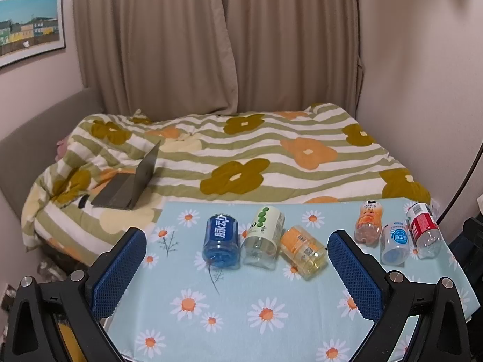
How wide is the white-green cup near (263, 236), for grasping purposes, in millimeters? 61 mm
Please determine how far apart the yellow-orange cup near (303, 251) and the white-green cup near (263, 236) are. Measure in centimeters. 7.5 cm
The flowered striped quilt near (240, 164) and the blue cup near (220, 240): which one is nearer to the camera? the blue cup
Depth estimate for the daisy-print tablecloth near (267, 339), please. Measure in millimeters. 252 mm
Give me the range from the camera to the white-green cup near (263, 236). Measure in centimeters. 36.1 cm
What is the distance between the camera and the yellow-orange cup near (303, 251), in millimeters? 335 mm
